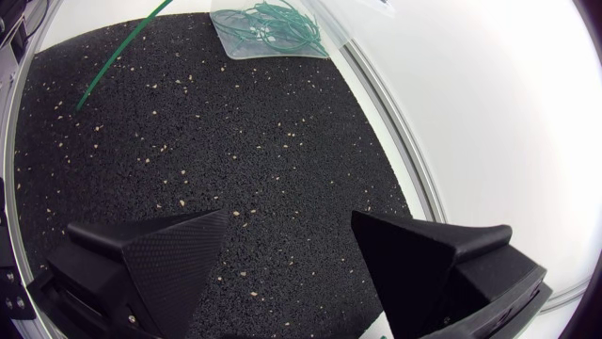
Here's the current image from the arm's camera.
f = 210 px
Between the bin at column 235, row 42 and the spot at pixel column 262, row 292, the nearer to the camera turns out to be the spot at pixel column 262, row 292.
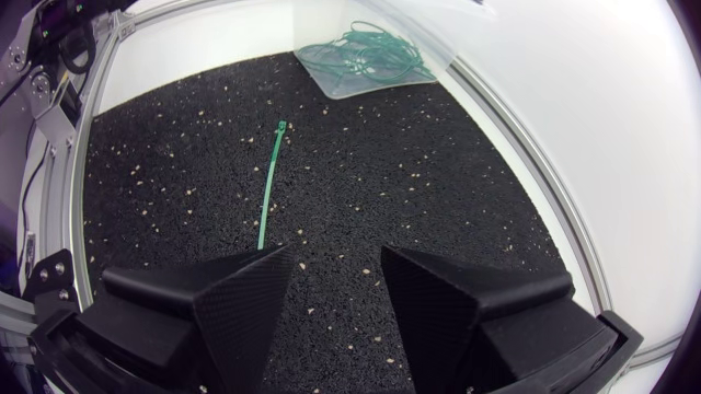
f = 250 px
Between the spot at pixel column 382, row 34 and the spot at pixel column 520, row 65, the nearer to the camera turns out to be the spot at pixel column 382, row 34.
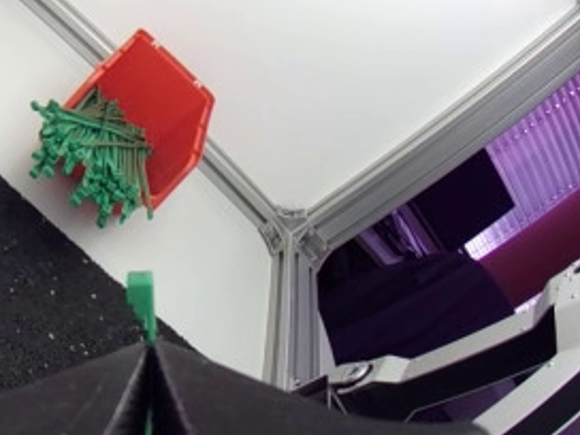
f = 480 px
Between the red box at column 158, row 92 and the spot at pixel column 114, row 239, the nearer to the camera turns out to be the spot at pixel column 114, row 239.
